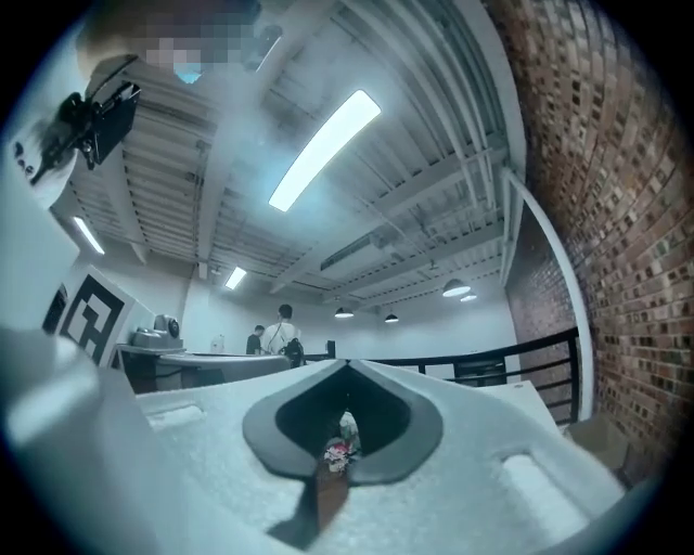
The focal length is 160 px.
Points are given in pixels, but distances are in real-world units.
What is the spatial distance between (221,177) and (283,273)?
2.89 metres

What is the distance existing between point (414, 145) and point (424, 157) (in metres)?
0.20

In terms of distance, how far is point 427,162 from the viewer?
158.6cm

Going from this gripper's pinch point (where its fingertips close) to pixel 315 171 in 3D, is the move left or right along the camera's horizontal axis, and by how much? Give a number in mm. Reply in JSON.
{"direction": "left", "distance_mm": 247}

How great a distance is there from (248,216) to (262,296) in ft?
9.37

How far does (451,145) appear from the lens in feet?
4.45

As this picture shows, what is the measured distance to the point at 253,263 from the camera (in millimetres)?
3581

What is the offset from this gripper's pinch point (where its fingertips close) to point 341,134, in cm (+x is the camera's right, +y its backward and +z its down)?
(-4.1, -75.5, -98.1)

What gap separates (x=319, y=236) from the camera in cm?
285.6

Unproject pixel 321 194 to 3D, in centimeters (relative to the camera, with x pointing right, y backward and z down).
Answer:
(-35.6, -202.0, -111.0)

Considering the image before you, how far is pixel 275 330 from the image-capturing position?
157.3 cm

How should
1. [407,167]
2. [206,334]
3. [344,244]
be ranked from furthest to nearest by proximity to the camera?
[206,334]
[344,244]
[407,167]

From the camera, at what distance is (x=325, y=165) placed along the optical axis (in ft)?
3.51

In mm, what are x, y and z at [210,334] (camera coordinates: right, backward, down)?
(-3319, -3167, 1356)

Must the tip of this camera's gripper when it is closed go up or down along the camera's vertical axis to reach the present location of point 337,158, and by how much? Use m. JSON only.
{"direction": "up", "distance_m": 1.373}

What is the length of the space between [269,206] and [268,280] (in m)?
2.81

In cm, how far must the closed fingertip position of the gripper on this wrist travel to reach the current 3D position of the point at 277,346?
168.2

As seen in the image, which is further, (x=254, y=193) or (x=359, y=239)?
(x=359, y=239)

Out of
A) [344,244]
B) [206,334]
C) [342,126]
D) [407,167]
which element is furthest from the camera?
[206,334]

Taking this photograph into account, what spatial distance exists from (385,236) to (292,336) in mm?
2200

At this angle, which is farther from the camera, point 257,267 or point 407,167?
point 257,267

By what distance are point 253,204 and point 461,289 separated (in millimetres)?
3624

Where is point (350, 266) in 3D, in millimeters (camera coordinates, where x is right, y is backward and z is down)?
(47, -3249, -243)

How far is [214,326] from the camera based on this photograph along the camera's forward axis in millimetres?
3282

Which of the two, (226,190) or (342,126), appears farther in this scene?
(226,190)

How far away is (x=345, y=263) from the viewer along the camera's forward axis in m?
3.17

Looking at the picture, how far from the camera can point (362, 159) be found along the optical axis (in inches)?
62.94
